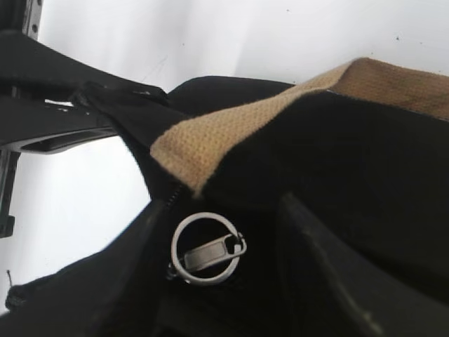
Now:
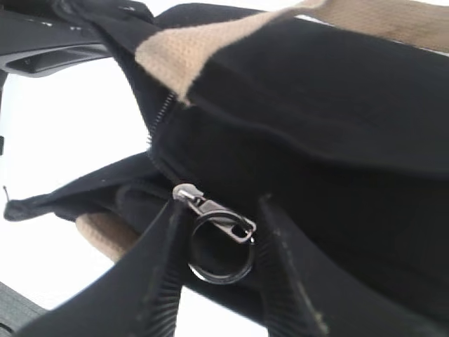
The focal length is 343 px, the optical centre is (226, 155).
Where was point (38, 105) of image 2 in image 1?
[52, 162]
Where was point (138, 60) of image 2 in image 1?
[153, 156]
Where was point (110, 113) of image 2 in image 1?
[122, 171]
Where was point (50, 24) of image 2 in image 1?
[65, 110]
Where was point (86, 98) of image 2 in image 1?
[100, 156]
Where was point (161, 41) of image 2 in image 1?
[176, 136]
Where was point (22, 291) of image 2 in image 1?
out of view
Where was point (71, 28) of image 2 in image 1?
[87, 113]
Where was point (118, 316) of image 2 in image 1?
on the gripper
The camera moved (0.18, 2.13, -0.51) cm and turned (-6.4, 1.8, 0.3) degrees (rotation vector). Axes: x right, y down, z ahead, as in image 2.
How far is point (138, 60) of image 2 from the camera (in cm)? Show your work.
In image 1: (153, 156)
Lens distortion: small
With the camera's turn undone = (153, 156) rotated by (6.4, -1.8, -0.3) degrees = (141, 118)
Disparity in y = 118 − 60 = 58 px
Pixels from centre = 118 − 155 = -37 px
Depth = (focal length × move down − pixels from centre × move ahead) ÷ disparity = (343 × 2.13 − (-37) × (-0.51)) ÷ 58 = (730.59 − 18.87) ÷ 58 = 711.72 ÷ 58 = 12.3 cm
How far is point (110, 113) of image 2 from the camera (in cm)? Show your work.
In image 1: (122, 171)
Lens distortion: small
With the camera's turn undone = (122, 171) rotated by (6.4, -1.8, -0.3) degrees = (110, 133)
Disparity in y = 133 − 113 = 20 px
Pixels from centre = 133 − 155 = -22 px
Depth = (focal length × move down − pixels from centre × move ahead) ÷ disparity = (343 × 2.13 − (-22) × (-0.51)) ÷ 20 = (730.59 − 11.22) ÷ 20 = 719.37 ÷ 20 = 36.0 cm
